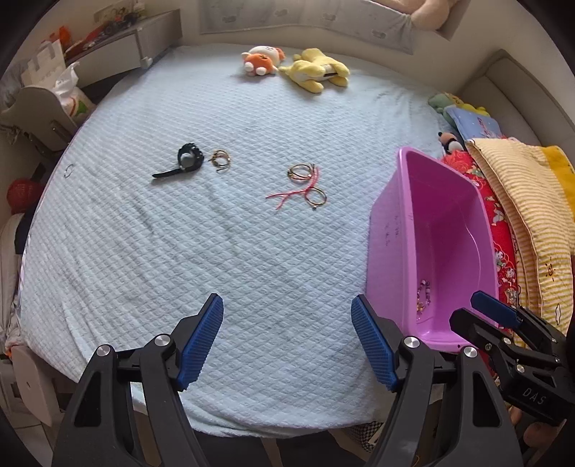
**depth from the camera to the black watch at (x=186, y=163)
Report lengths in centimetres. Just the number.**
47.6

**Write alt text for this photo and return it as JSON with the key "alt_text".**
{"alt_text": "A bed seen from above with small accessories, soft toys and an open bin on it, and black gripper parts at the bottom of the view."}

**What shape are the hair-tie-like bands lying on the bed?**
They are round, like rings.

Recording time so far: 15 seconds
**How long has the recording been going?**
15 seconds

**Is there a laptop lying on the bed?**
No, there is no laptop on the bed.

